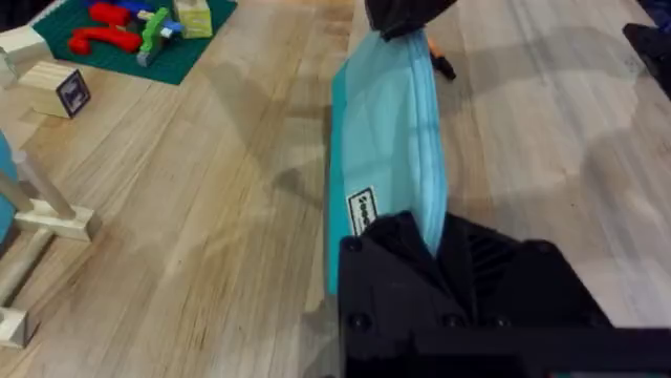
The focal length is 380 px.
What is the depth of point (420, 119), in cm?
19.6
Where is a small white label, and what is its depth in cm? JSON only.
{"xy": [362, 205], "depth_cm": 22.7}
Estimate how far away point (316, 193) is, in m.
0.294
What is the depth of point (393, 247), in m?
0.162
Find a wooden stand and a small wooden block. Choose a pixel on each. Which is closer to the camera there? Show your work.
Wooden stand: pixel (47, 216), depth ≈ 23.4 cm
Small wooden block: pixel (52, 80), depth ≈ 29.0 cm
Comparison: 23.4 < 29.0
Closer: wooden stand
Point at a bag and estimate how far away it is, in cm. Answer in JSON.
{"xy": [388, 180], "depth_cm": 20.7}
